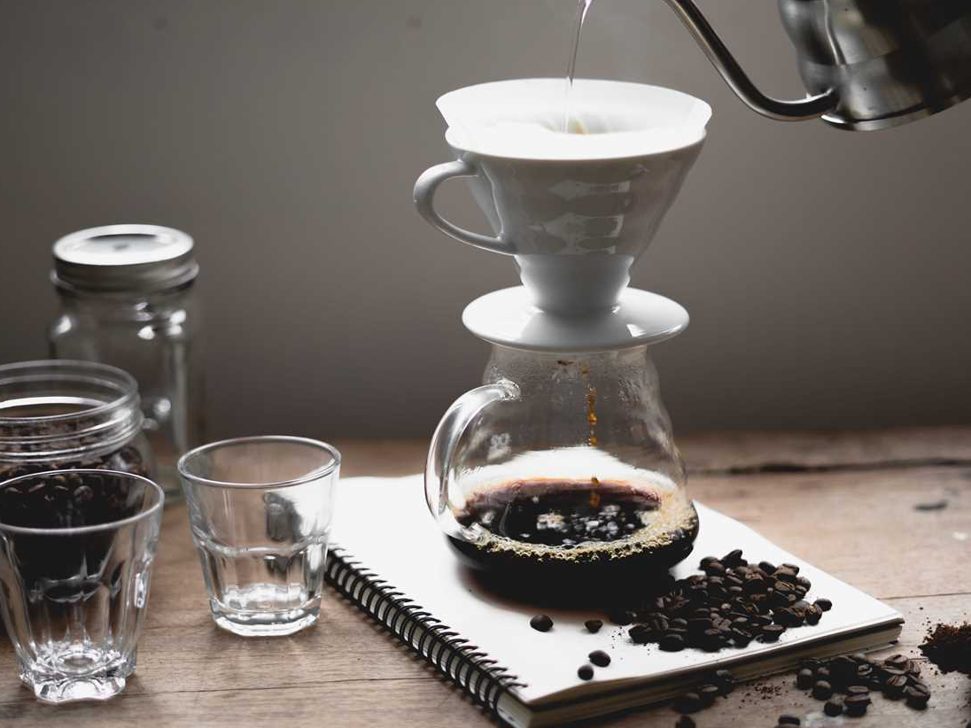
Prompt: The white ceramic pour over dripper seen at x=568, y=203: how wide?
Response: 11.7 cm

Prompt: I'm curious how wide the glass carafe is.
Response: 12.3 cm

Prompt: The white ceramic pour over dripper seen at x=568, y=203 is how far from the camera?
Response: 88.5 cm

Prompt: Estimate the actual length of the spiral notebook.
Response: 24.5 cm

